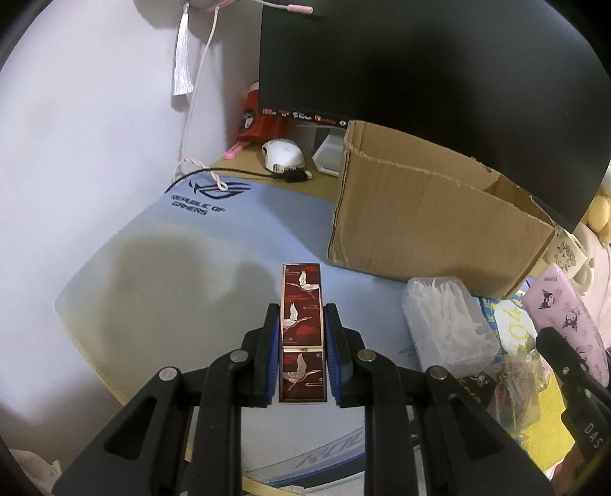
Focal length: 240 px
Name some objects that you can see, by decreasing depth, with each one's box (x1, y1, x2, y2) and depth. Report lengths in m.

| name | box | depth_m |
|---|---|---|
| white computer mouse | [262, 139, 305, 173] | 0.341 |
| cardboard box | [328, 121, 558, 298] | 0.152 |
| clear plastic box | [402, 277, 500, 378] | 0.127 |

